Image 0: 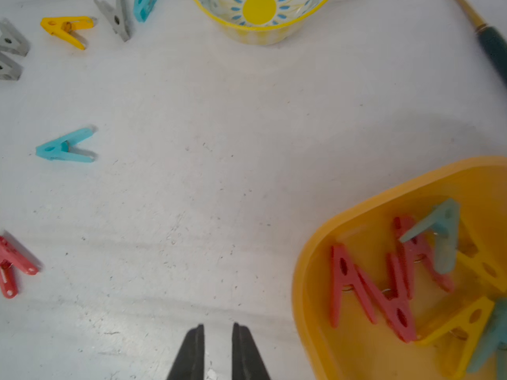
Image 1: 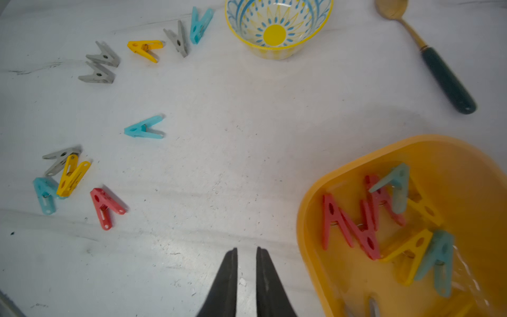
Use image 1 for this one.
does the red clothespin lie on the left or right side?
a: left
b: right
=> a
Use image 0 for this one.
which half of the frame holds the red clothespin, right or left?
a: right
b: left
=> b
